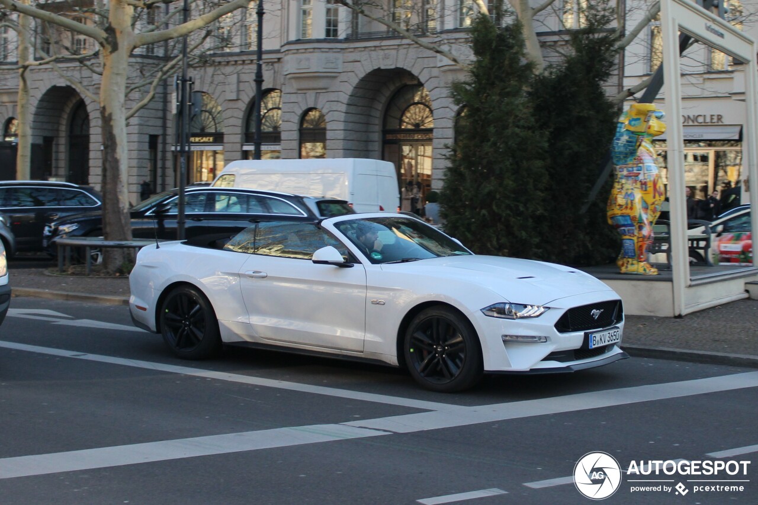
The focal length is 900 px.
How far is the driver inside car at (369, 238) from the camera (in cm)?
805.5
